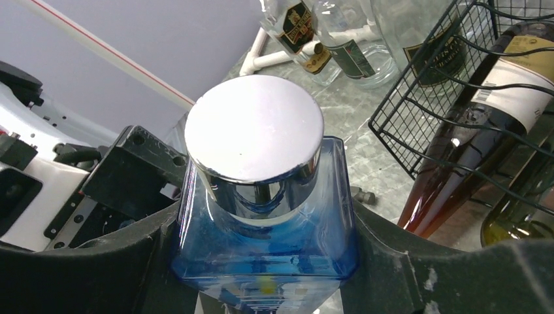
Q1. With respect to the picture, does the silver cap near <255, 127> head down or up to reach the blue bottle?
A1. down

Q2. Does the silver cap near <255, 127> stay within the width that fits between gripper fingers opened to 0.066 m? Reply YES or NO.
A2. YES.

